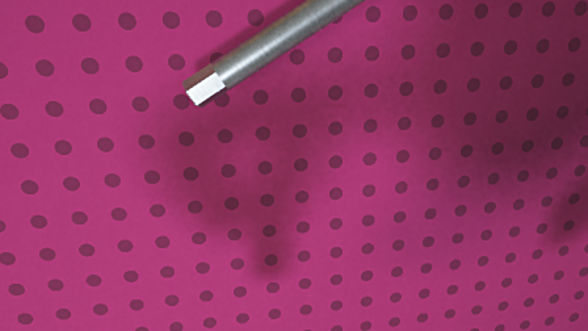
[INFO] distance camera to the point at (416, 256): 19cm
[INFO] the screwdriver @ (327, 9) camera depth: 14cm
[INFO] the point at (247, 97)/the point at (264, 46) closer to camera: the point at (264, 46)
[INFO] measured depth of the point at (549, 223): 20cm
[INFO] Euclidean distance the point at (416, 256) to the point at (50, 250): 13cm
